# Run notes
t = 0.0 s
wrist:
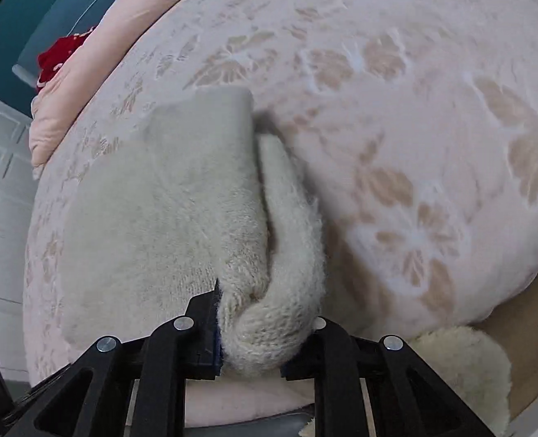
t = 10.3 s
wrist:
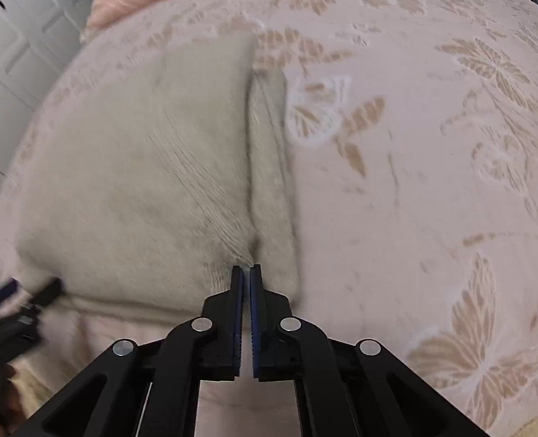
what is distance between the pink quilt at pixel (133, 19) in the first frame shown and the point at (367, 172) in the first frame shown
40.9 inches
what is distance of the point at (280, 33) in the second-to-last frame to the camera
10.5 inches
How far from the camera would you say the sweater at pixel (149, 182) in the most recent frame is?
5.5 inches
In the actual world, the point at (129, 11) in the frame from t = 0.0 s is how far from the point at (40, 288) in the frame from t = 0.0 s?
39.9 inches
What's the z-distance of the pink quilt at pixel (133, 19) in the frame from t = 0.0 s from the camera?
25.2 inches
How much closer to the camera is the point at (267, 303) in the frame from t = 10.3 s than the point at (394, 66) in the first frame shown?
3.1 inches
